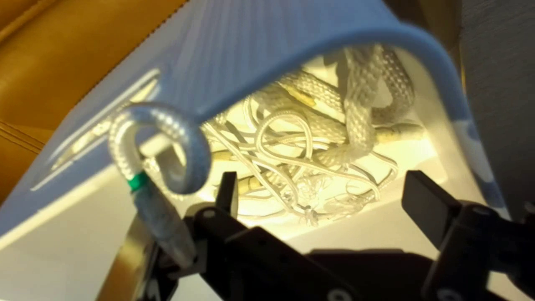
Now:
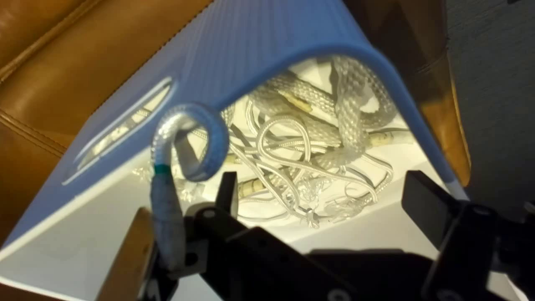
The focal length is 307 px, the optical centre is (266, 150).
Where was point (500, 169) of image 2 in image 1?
[494, 161]
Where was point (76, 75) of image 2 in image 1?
[53, 64]
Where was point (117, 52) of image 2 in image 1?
[100, 40]
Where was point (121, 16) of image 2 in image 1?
out of view
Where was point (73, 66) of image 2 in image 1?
[50, 55]
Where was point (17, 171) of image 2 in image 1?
out of view
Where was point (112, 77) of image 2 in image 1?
[95, 67]
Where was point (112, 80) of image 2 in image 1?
[94, 70]
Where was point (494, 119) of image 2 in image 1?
[489, 111]
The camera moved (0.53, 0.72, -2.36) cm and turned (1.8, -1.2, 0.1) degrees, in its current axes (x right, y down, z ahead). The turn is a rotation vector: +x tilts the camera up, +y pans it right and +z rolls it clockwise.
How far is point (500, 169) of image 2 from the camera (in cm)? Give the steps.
In image 1: (494, 161)
Lens distortion: small
Corrected for the turn = (494, 161) rotated by (-1.8, 1.2, -0.1) degrees = (505, 171)
Parallax in x = 505 - 500 = 5 px, too small to triangulate
Depth ~ 173.0 cm
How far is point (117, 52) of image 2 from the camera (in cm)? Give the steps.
In image 1: (100, 40)
Lens distortion: small
Corrected for the turn = (100, 40) rotated by (-1.8, 1.2, -0.1) degrees = (110, 52)
Parallax in x = 110 - 117 = -7 px, too small to triangulate
Depth ~ 27.0 cm
